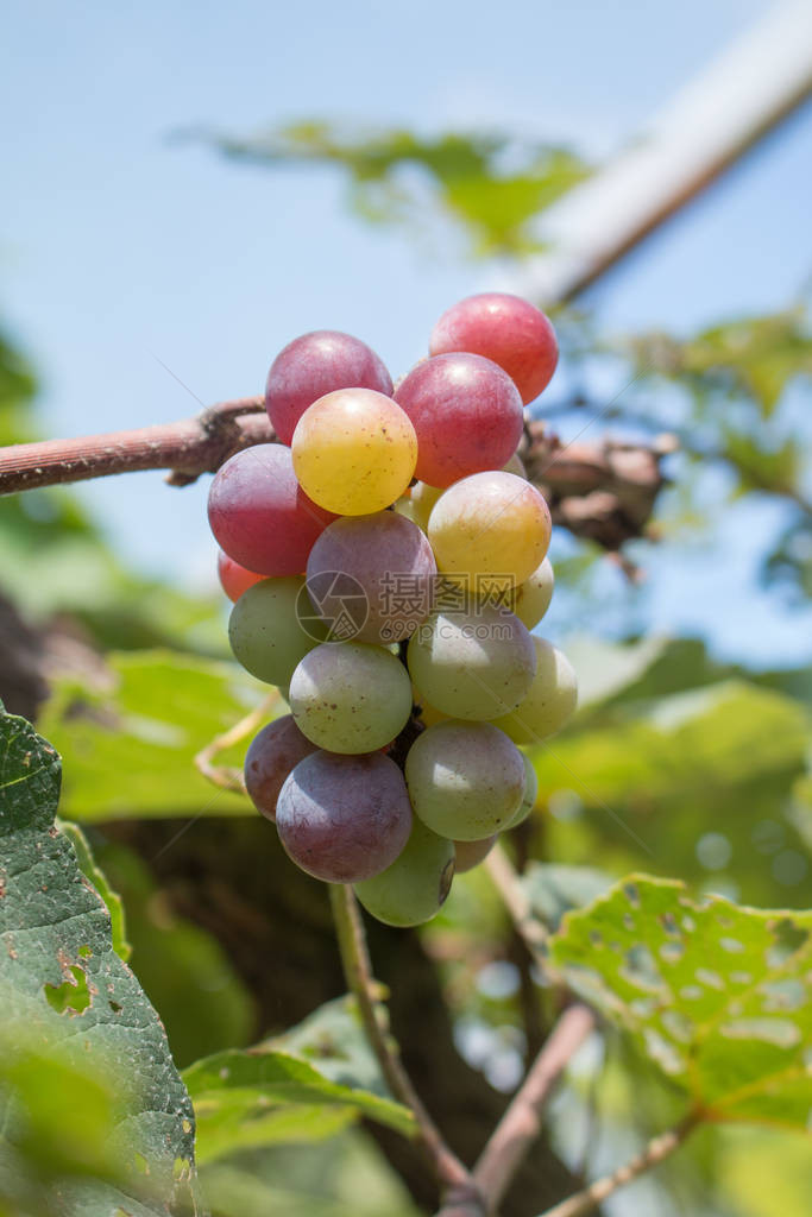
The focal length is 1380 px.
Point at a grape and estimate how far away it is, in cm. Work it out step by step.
Position in the image: (344, 815)
Edges: (281, 837), (408, 796)
Apparent size = √((408 − 281)² + (837 − 796)²) = 133 px
Physical size ≈ 1.9 cm
Depth = focal length × physical size / apparent size = 1380 × 1.9 / 133 = 19.7 cm
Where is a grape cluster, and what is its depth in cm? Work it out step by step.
Position in the image: (398, 600)
Edges: (389, 921), (452, 308)
Apparent size = √((452 − 389)² + (921 − 308)²) = 616 px
Physical size ≈ 9.1 cm
Depth = focal length × physical size / apparent size = 1380 × 9.1 / 616 = 20.4 cm
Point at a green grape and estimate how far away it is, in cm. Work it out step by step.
Position in the image: (464, 779)
Edges: (423, 731), (504, 825)
Apparent size = √((504 − 423)² + (825 − 731)²) = 124 px
Physical size ≈ 1.8 cm
Depth = focal length × physical size / apparent size = 1380 × 1.8 / 124 = 20.0 cm
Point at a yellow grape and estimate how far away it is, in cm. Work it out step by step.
Position in the image: (354, 452)
Edges: (342, 515), (366, 389)
Apparent size = √((366 − 342)² + (515 − 389)²) = 128 px
Physical size ≈ 1.8 cm
Depth = focal length × physical size / apparent size = 1380 × 1.8 / 128 = 19.4 cm
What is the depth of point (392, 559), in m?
0.20
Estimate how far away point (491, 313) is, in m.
0.22
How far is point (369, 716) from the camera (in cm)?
19.4
